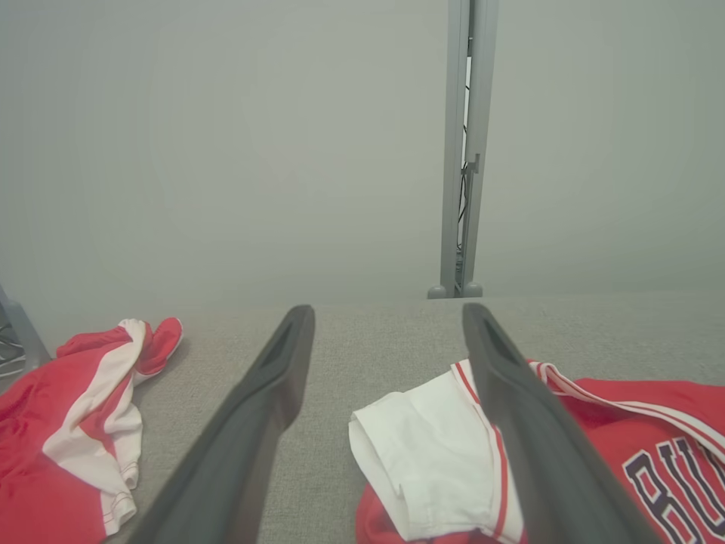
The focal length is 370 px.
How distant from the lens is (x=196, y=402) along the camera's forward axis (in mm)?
337

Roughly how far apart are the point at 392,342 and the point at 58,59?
72.9 centimetres

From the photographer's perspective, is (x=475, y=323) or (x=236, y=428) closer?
(x=236, y=428)

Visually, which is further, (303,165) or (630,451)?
(303,165)

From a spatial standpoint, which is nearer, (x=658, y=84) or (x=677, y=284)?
(x=658, y=84)

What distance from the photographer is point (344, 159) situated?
2.221 feet

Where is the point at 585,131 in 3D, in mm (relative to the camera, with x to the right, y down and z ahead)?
(393, -250, 625)

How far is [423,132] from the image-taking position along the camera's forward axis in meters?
0.647

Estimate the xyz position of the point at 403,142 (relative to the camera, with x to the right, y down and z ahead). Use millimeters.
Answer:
(74, -227, 657)

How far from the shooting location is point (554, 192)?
67.7cm

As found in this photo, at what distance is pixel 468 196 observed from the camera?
698 millimetres

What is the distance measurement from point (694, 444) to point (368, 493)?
0.715 feet

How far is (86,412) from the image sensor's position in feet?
1.024

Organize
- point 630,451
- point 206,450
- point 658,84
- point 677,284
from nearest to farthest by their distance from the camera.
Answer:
point 206,450, point 630,451, point 658,84, point 677,284

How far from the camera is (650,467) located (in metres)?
0.206

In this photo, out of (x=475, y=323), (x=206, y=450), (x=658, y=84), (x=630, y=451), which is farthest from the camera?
(x=658, y=84)

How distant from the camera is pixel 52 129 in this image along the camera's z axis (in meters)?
0.696

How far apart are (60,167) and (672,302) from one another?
1.028 m

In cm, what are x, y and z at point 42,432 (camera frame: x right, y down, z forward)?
(-26.6, 13.4, 31.3)

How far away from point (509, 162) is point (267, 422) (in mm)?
696

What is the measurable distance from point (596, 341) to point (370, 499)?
0.934 feet

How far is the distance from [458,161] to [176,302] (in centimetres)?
66.1

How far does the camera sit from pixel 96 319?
881mm
